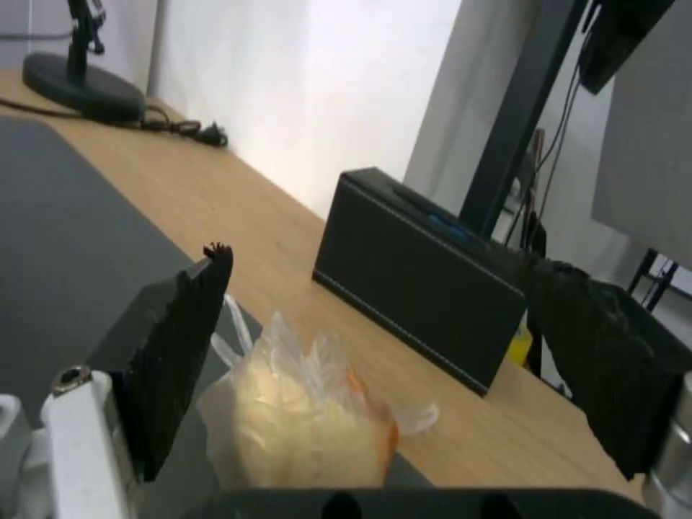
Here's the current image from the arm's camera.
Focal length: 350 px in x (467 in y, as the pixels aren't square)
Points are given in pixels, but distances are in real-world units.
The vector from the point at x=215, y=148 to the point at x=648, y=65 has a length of 141 centimetres.
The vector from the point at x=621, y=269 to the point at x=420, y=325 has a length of 254 centimetres.
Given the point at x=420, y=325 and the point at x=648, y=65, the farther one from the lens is the point at x=648, y=65.
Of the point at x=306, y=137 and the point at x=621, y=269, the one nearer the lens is the point at x=306, y=137.
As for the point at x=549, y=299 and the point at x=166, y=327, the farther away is the point at x=549, y=299.
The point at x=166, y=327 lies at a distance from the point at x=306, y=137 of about 51 centimetres.
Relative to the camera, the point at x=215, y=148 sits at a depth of 61 centimetres.
